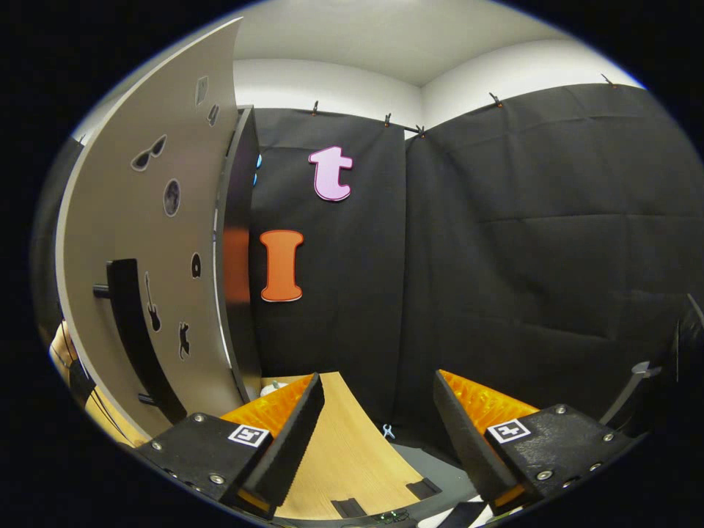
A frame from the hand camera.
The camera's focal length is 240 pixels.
Estimate the true distance between the spot at (435, 312) and the spot at (527, 416).

Around 0.888 m.

Can you tell if the spot at (435, 312) is closer to the camera than the spot at (576, 263)? (Y/N)

N.

Okay, the spot at (382, 91) versus the spot at (527, 416): which one's closer to the camera?

The spot at (527, 416).

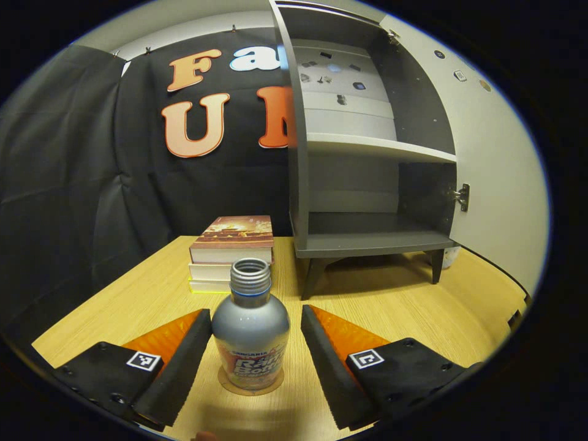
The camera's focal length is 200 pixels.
Estimate the true distance between the grey cabinet at (353, 245) and the spot at (98, 253).

Around 0.921 m.

Can you tell if the silver bottle at (250, 331) is closer to the camera than the grey cabinet at (353, 245)? (Y/N)

Y.

Okay, the spot at (389, 308) versus the spot at (233, 218): which one's closer to the camera?

The spot at (389, 308).

